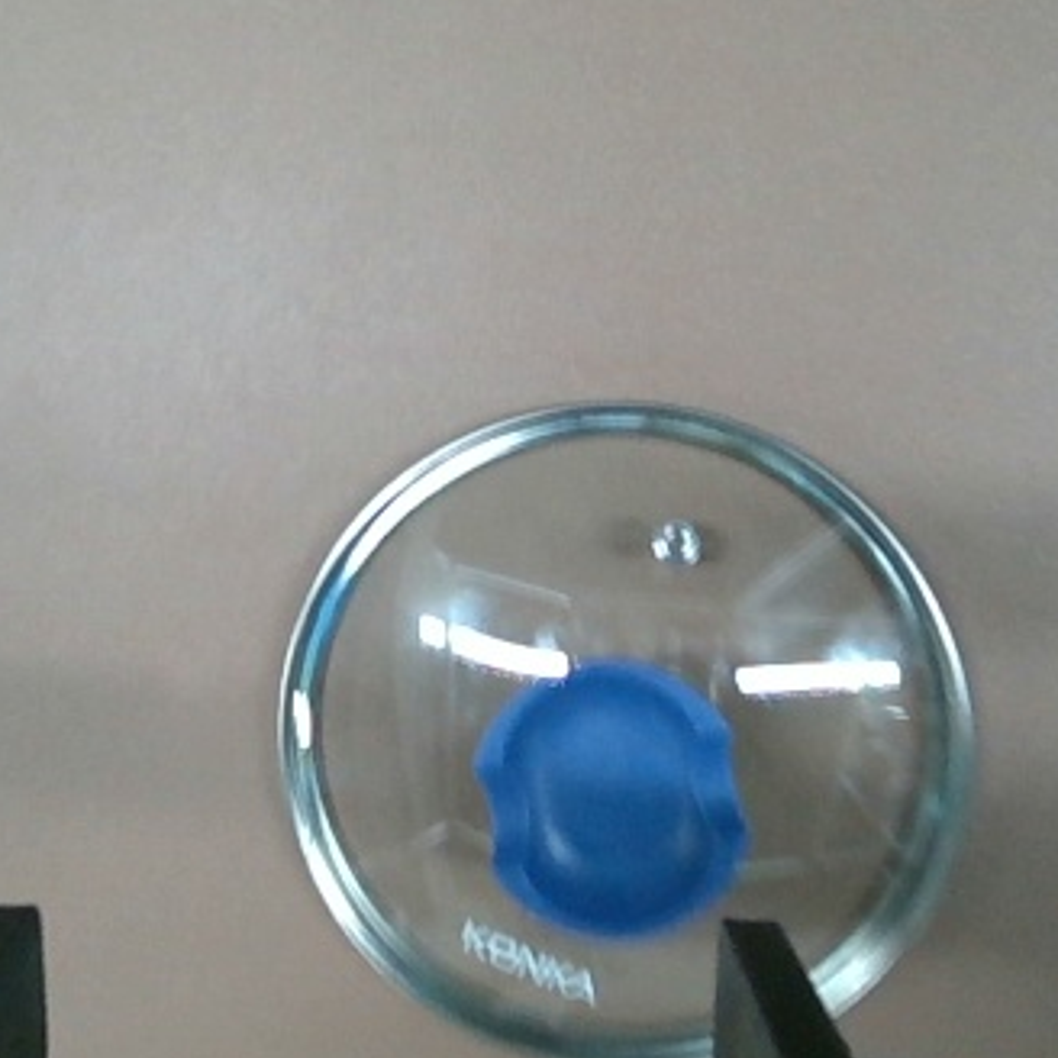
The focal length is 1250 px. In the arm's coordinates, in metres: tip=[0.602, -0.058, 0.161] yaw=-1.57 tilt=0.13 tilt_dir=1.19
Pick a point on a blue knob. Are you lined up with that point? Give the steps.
Blue knob: pixel (601, 766)
Where the gripper would land: (473, 780)
Error right in the image: about 0.028 m
Error up in the image: about 0.004 m
Image right, in the arm's axes = (cos(yaw), sin(yaw)) = (cos(-1.57), sin(-1.57)) = (0.001, -1.000)
Image up, in the arm's axes = (-sin(yaw), cos(yaw)) = (1.000, 0.001)
Move = error right * image right + error up * image up = 0.028 * (0.001, -1.000) + 0.004 * (1.000, 0.001) = (0.004, -0.028) m
New position = tip + move = (0.602, -0.058) + (0.004, -0.028) = (0.606, -0.086) m
Distance to move = sqrt(0.004^2 + (-0.028)^2) = 0.028 m
Lined up (within 0.02 m)? 0.028 >= 0.02, so no
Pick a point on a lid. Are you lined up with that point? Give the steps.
Lid: pixel (624, 678)
Where the gripper would land: (473, 780)
Error right in the image: about 0.034 m
Error up in the image: about 0.023 m
Image right, in the arm's axes = (cos(yaw), sin(yaw)) = (cos(-1.57), sin(-1.57)) = (0.001, -1.000)
Image up, in the arm's axes = (-sin(yaw), cos(yaw)) = (1.000, 0.001)
Move = error right * image right + error up * image up = 0.034 * (0.001, -1.000) + 0.023 * (1.000, 0.001) = (0.023, -0.034) m
New position = tip + move = (0.602, -0.058) + (0.023, -0.034) = (0.625, -0.092) m
Distance to move = sqrt(0.023^2 + (-0.034)^2) = 0.041 m
Lined up (within 0.02 m)? 0.041 >= 0.02, so no
